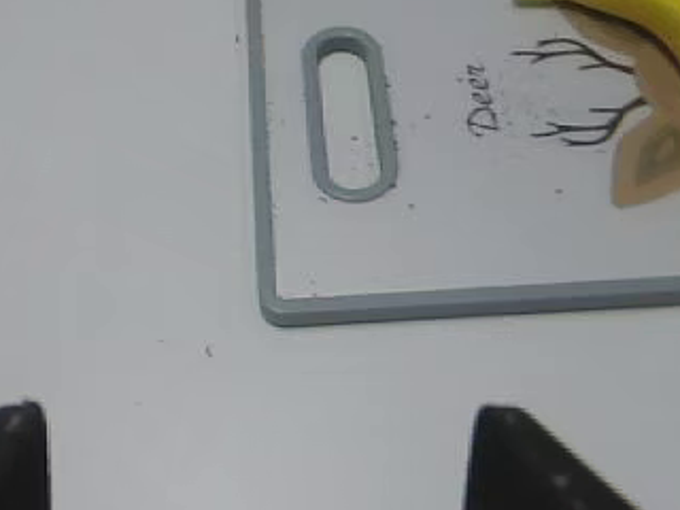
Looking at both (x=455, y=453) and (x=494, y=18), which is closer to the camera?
(x=455, y=453)

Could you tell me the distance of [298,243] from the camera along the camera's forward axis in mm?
464

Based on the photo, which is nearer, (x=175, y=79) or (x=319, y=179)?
(x=319, y=179)

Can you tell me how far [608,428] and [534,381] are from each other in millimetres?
32

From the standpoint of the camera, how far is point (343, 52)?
1.742 ft

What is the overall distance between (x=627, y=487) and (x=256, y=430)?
142mm

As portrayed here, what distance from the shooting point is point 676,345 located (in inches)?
17.57

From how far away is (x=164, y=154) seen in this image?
1.625 feet

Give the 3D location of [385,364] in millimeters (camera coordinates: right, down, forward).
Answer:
(19, 45, 439)

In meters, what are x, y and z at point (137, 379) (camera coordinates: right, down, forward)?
(-0.084, 0.052, 0.432)

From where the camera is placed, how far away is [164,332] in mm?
444

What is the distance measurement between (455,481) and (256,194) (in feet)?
0.514

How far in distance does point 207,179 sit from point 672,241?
0.207 m

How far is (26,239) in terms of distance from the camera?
0.468m

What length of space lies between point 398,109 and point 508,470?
16.27 inches

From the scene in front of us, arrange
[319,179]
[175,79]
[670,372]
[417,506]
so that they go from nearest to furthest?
[417,506]
[670,372]
[319,179]
[175,79]

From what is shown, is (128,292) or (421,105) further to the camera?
(421,105)

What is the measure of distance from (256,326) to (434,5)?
0.683 ft

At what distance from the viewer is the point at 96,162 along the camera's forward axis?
1.616 ft

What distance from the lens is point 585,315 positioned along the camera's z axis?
17.85 inches

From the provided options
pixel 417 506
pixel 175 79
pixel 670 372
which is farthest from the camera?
pixel 175 79

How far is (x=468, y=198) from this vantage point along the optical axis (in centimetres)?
47.8

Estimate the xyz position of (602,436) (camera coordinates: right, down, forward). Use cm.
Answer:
(10.1, 7.0, 42.3)
